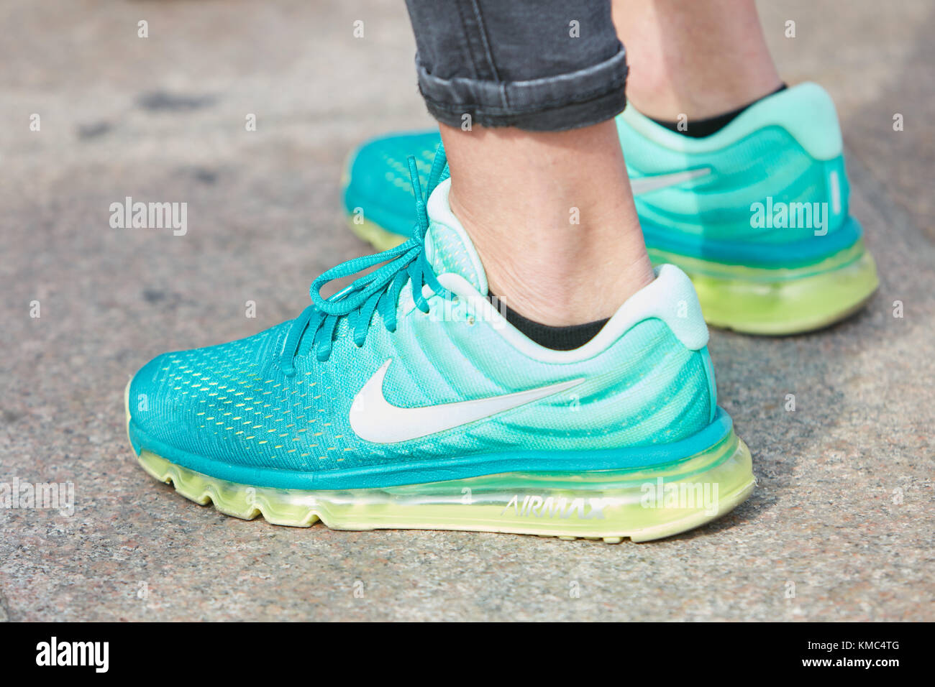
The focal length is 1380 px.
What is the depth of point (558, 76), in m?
0.546
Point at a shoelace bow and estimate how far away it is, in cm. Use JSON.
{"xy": [370, 284], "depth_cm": 64.6}
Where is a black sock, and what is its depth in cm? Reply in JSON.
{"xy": [710, 121], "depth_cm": 76.5}
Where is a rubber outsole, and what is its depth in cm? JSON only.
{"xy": [500, 497], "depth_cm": 62.3}
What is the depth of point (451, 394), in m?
0.614
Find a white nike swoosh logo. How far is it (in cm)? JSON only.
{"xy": [430, 418], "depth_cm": 61.8}
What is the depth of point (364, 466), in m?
0.634
